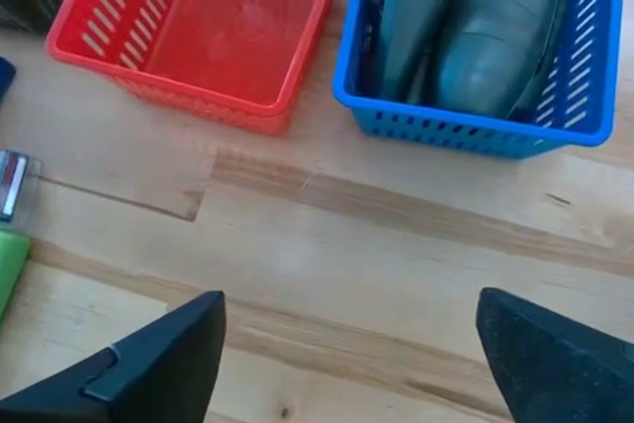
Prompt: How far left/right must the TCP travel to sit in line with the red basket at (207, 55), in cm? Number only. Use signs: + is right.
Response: -7.6

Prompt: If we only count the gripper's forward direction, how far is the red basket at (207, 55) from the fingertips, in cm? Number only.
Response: 17.4

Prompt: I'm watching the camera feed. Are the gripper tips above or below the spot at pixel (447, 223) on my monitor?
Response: below

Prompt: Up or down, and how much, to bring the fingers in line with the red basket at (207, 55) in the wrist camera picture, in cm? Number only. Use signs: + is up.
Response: 6.8

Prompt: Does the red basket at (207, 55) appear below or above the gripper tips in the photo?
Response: above

